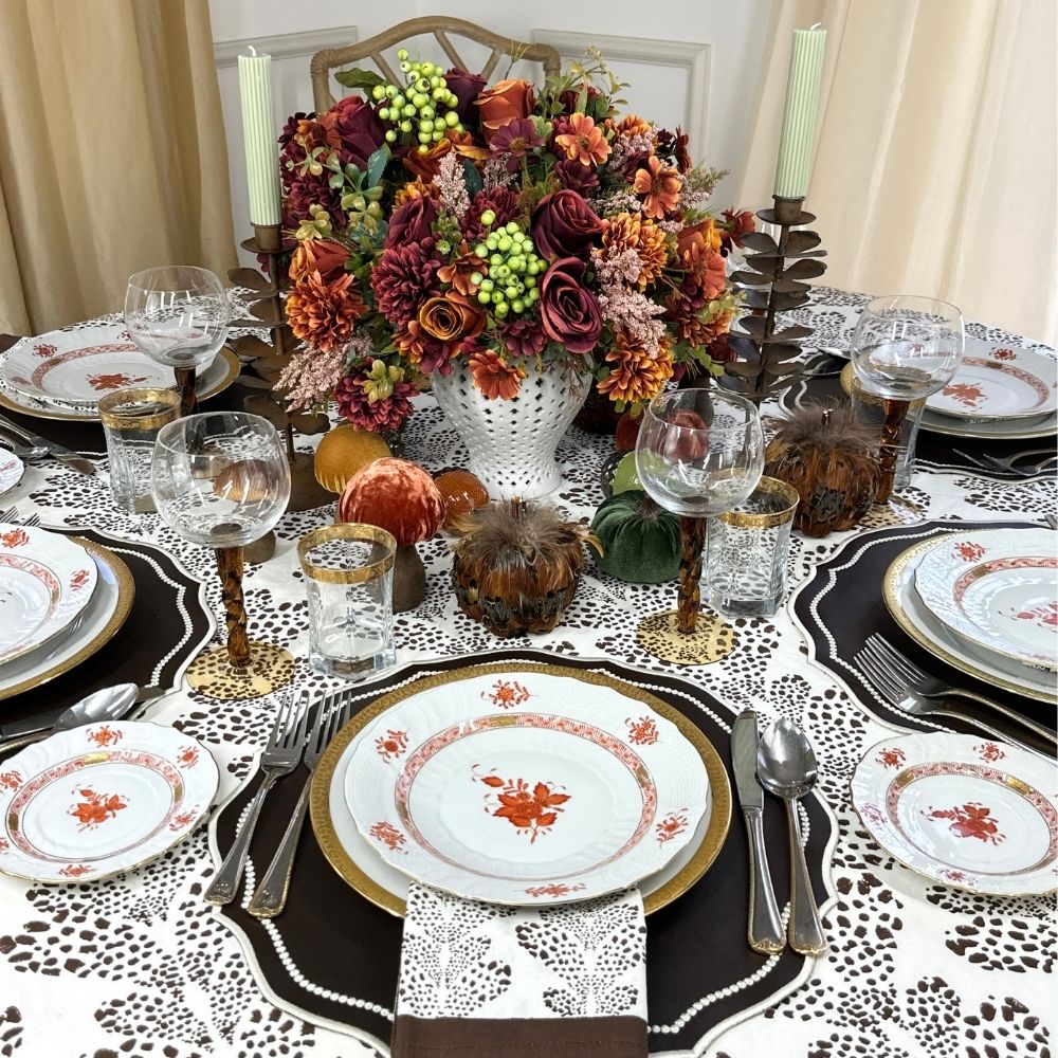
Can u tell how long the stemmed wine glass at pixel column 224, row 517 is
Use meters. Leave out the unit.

0.24

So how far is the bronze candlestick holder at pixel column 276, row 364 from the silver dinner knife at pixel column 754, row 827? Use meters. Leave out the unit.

0.69

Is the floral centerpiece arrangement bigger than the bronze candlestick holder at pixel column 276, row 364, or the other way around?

floral centerpiece arrangement

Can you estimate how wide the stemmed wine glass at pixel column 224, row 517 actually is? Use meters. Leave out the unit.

0.09

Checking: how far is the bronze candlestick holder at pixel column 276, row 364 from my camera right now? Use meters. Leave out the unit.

1.65

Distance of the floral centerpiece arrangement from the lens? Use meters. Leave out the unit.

1.47

